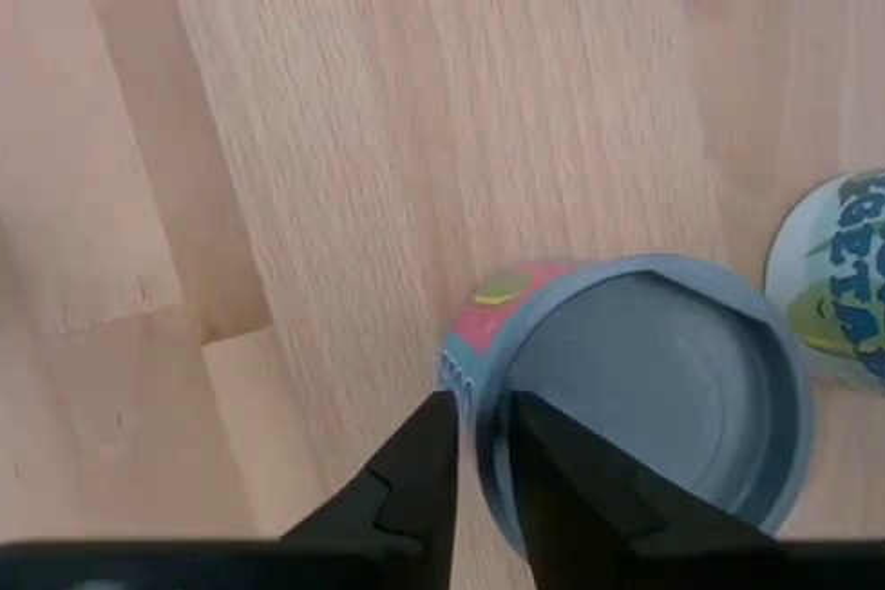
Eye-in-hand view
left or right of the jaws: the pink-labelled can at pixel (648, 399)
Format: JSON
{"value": "right"}

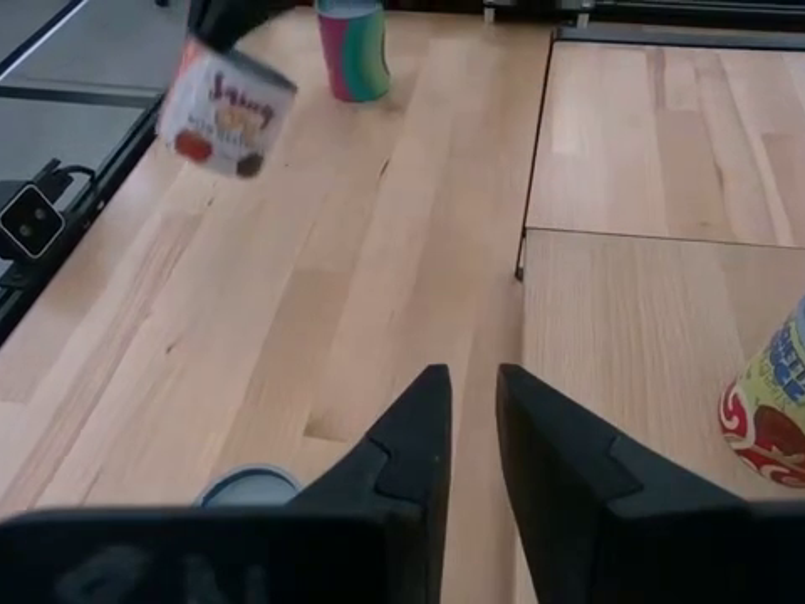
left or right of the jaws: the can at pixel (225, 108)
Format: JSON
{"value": "left"}

